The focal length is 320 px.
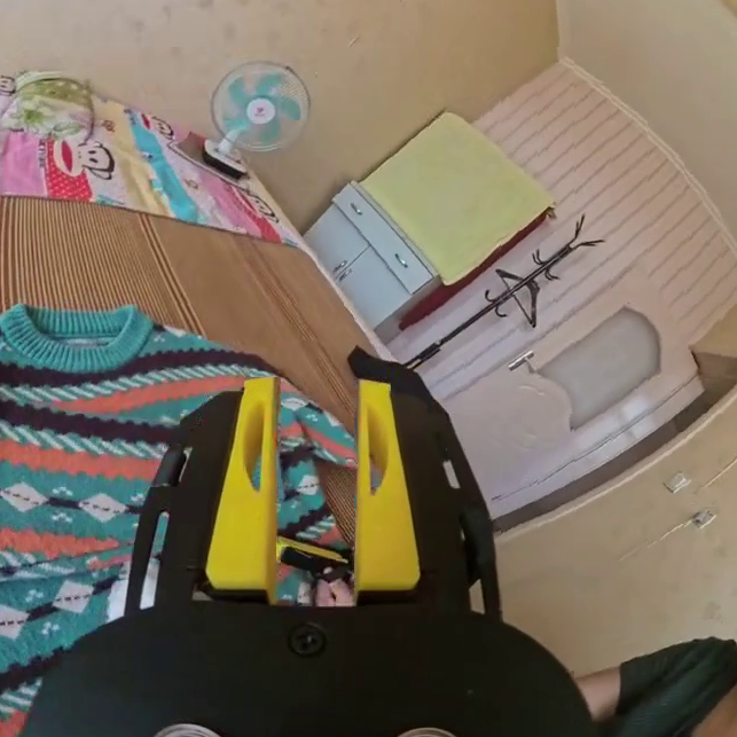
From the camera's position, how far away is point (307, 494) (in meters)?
0.54

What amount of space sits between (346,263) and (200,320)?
1956 mm

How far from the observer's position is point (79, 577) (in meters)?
0.20

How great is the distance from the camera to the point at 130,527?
0.28 m

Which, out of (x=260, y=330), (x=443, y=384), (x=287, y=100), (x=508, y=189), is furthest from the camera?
(x=443, y=384)

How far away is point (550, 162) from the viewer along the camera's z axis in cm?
221.9

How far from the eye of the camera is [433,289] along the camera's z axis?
2.36m

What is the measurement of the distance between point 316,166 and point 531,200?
1.54 meters

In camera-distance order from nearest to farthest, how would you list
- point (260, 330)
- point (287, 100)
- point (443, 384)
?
1. point (260, 330)
2. point (287, 100)
3. point (443, 384)

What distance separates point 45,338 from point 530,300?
2775 mm

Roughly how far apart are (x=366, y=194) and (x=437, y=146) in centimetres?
69.5

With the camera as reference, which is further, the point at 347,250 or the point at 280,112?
the point at 347,250

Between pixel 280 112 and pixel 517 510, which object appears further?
pixel 517 510

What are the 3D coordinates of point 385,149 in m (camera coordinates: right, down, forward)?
(0.183, -1.710, 2.222)

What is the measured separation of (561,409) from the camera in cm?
244.8

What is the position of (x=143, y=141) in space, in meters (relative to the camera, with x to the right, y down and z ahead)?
(-0.827, -0.908, 0.872)

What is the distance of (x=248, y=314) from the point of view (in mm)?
755

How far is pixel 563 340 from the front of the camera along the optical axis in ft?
7.81

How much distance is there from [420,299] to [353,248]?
0.64 m

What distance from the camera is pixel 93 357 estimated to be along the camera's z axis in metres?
0.36

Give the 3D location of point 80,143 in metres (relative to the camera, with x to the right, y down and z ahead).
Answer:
(-0.837, -0.718, 0.581)

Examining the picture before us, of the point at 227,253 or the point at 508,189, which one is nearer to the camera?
the point at 227,253

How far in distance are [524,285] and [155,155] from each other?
2.49 meters
